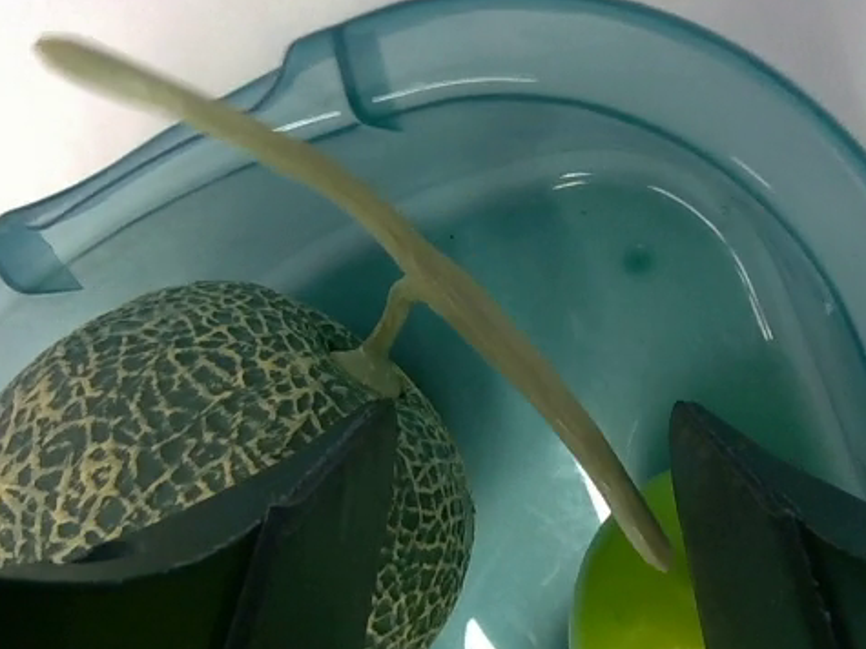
Q1. From the camera's view, does the rough grey-green melon near [185, 425] add to the count of things on the gripper's right side?
[A] yes
[B] no
A1. [B] no

Q2. If a robot misplaced the rough grey-green melon near [185, 425] onto the bright green apple near [649, 644]'s location, which direction in the image fixes it, right or left?
[A] left
[B] right
A2. [A] left

Q3. With columns numbered from the right edge, is the column shift that would bring the bright green apple near [649, 644] to the centre negative or positive?
[A] positive
[B] negative
A3. [A] positive

